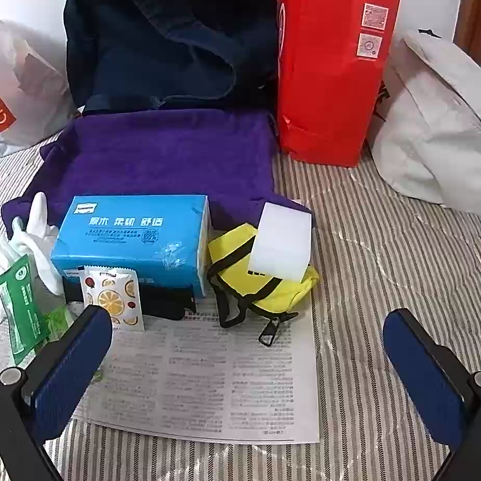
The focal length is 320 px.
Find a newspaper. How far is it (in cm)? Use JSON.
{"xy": [209, 378], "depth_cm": 24.9}
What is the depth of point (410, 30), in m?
0.428
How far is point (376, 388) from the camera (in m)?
0.239
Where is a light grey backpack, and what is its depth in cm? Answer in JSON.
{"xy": [454, 129], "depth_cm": 29.0}
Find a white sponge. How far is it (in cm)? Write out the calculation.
Pixel: (283, 241)
Edges: (255, 235), (311, 248)
Span in pixels = √((311 - 255)² + (248 - 235)²) = 57 px
True span ≈ 5.2 cm
Distance from the camera = focal length · true span / span in pixels = 320 · 5.2 / 57 = 29.2 cm
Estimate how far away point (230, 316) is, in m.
0.290
